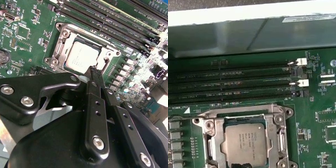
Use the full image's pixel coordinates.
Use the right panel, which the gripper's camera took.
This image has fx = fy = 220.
Input: How far is the point at x=292, y=165 away from the cpu cover @ x=210, y=146? Roughly is fine.
Output: 0.09 meters
Input: How far is the cpu cover @ x=210, y=146 from me, looking through this camera? Roughly is fine.
Output: 0.21 meters
Input: I want to know how far the point at x=241, y=36 is from the point at x=263, y=13. Roughly is fine.
Output: 0.08 meters
